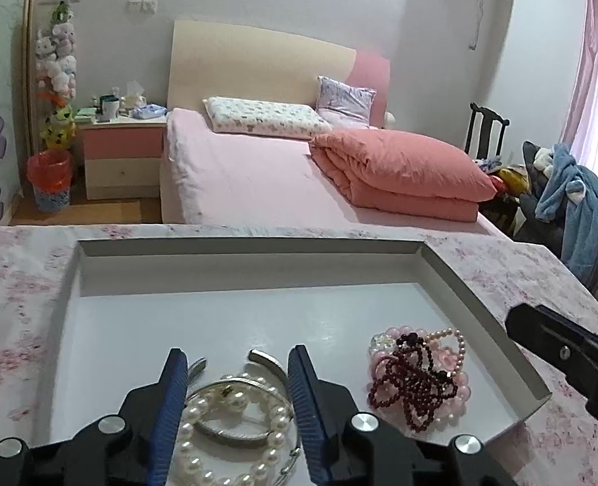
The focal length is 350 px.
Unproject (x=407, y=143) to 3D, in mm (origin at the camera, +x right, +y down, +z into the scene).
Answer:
(448, -402, 1337)

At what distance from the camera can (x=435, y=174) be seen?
49.88 inches

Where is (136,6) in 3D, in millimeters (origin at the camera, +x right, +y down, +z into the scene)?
(-852, -1399, 1526)

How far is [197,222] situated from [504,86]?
2954 mm

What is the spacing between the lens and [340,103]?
6.994ft

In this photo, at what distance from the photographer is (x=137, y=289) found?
0.242 m

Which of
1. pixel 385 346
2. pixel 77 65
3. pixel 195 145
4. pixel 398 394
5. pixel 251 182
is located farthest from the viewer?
pixel 77 65

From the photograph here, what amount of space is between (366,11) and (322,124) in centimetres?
104.0

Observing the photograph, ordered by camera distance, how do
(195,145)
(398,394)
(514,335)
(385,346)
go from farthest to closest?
(195,145), (385,346), (398,394), (514,335)

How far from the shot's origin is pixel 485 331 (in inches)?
10.84

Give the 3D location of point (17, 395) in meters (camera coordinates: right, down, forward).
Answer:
(-0.160, 0.088, 0.140)

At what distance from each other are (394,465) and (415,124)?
9.644 ft

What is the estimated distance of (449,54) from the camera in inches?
95.35

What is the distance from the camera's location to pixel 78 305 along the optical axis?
21.0 centimetres

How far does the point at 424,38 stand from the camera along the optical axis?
2282 millimetres

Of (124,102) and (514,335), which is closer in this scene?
(514,335)

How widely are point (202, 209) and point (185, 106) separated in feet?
3.960

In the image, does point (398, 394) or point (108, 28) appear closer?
point (398, 394)

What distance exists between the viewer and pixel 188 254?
0.864 ft

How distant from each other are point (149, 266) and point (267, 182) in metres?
1.046

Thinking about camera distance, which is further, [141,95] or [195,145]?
[141,95]

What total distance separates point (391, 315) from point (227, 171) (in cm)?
109.4

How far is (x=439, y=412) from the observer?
20.2cm
